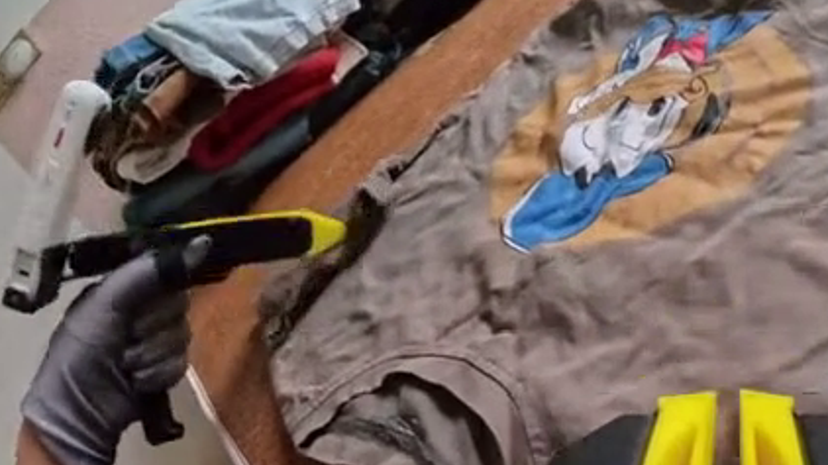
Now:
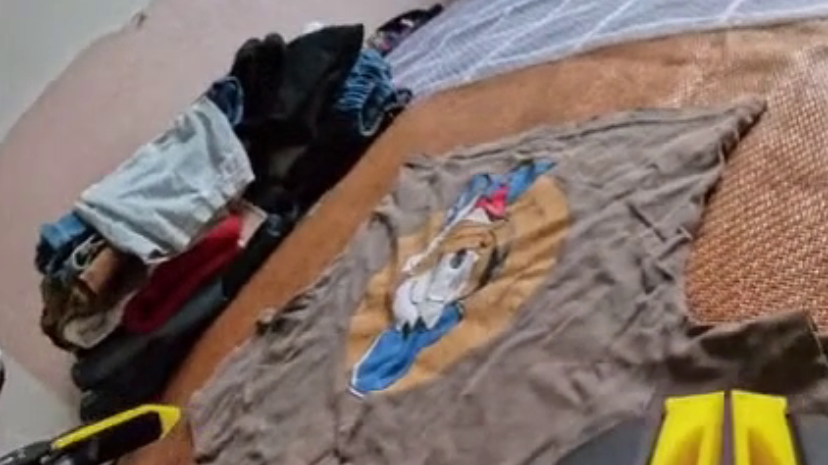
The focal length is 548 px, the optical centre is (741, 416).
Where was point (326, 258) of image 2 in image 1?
[445, 98]
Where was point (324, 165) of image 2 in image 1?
[439, 5]
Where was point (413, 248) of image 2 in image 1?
[577, 89]
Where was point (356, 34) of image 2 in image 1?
out of view
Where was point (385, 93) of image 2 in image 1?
out of view
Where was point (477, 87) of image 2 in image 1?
out of view
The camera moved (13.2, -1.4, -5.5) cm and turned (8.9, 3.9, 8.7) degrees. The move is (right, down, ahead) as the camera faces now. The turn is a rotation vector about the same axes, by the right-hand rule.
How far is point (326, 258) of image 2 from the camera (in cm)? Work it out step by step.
Match in image 1: (445, 98)
Lens distortion: too large to triangulate
Depth by eye ≈ 56.2 cm
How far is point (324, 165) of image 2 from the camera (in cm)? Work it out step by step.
Match in image 1: (439, 5)
Lens distortion: too large to triangulate
Depth by eye ≈ 72.2 cm
